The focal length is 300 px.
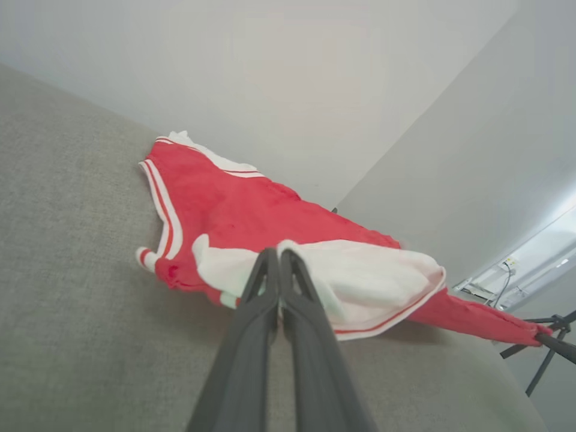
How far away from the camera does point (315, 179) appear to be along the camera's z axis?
77.5 centimetres

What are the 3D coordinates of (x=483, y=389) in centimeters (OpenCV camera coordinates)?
(26.2, 23.3, 39.3)

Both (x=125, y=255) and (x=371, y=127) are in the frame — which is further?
(x=371, y=127)

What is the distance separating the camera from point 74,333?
0.157 metres

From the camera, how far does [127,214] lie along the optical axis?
0.762 feet

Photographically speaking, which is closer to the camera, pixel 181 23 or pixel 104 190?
pixel 104 190

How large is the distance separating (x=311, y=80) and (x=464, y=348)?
0.541 m

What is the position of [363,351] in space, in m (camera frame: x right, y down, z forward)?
(0.072, 0.131, 0.288)

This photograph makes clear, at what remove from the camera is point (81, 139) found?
26.7 centimetres

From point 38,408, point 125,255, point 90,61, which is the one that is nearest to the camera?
point 38,408

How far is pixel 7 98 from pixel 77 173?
0.114 meters

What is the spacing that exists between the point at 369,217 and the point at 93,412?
910mm

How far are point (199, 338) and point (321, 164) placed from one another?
1.991ft

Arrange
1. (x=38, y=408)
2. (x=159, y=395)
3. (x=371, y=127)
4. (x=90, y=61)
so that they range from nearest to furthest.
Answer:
1. (x=38, y=408)
2. (x=159, y=395)
3. (x=90, y=61)
4. (x=371, y=127)

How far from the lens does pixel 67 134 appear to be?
261mm

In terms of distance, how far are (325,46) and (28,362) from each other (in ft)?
1.985

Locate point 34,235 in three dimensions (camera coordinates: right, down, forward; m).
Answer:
(-0.161, 0.012, 0.178)

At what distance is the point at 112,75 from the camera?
50.0 cm

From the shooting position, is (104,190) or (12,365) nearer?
(12,365)

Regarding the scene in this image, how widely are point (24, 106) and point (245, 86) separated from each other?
385 mm

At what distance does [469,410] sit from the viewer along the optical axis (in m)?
0.339

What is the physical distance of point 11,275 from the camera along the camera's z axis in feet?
0.515

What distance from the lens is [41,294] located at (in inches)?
6.27
